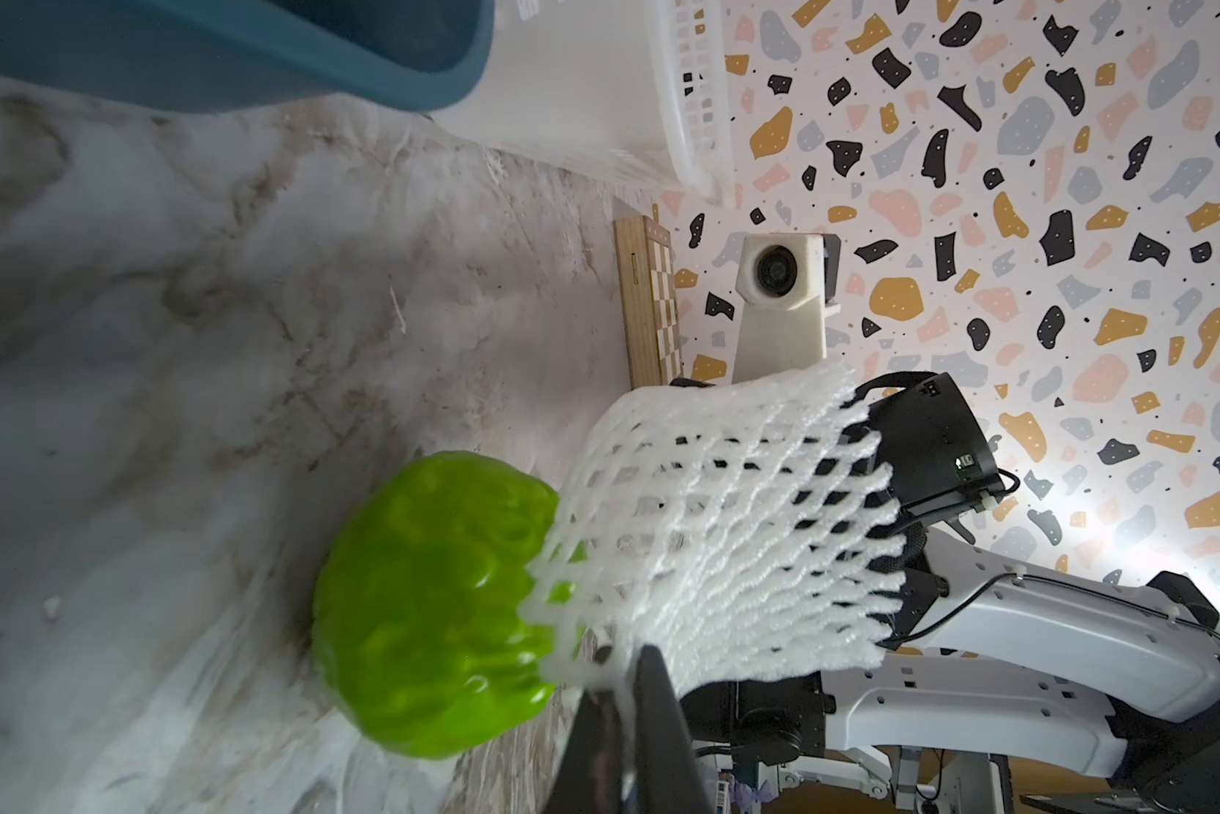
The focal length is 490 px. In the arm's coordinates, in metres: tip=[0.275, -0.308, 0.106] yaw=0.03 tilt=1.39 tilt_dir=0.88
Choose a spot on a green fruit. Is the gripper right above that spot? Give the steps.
Green fruit: at (427, 654)
Going straight down, the gripper lands at: (402, 663)
Error right in the image ~ 0.002 m
Error up in the image ~ 0.001 m
Image right, in the arm's axes = (cos(yaw), sin(yaw)) = (cos(0.03), sin(0.03)) = (1.000, 0.030)
Image up, in the arm's axes = (-sin(yaw), cos(yaw)) = (-0.030, 1.000)
Move = error right * image right + error up * image up = 0.002 * (1.000, 0.030) + 0.001 * (-0.030, 1.000) = (0.002, 0.001) m
Goal = tip + move = (0.275, -0.308) + (0.002, 0.001) = (0.277, -0.307) m
Distance to move = sqrt(0.002**2 + 0.001**2) = 0.002 m
Lined up (within 0.02 m)? 0.002 < 0.02, so yes
